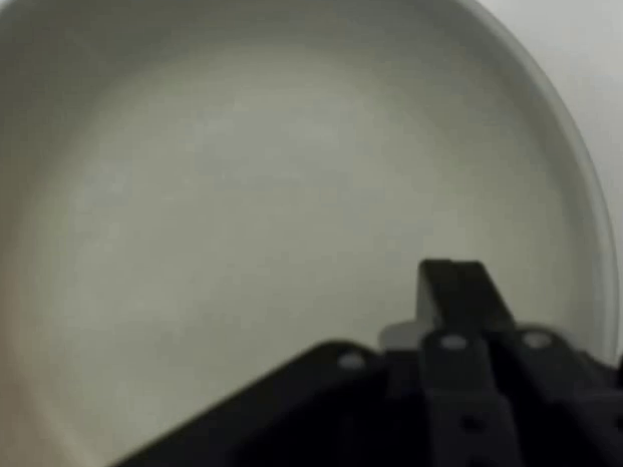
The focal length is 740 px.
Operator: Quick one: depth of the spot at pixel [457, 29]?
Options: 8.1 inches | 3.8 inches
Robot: 8.1 inches
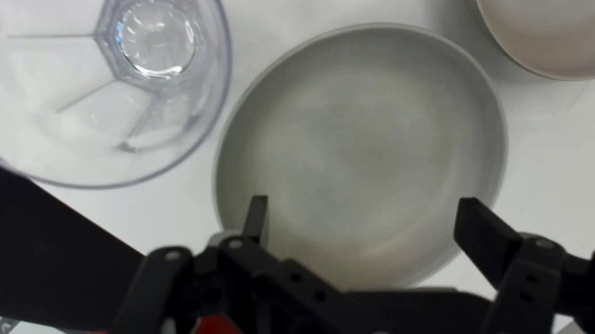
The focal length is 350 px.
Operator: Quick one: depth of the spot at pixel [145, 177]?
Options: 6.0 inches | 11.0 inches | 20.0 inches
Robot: 11.0 inches
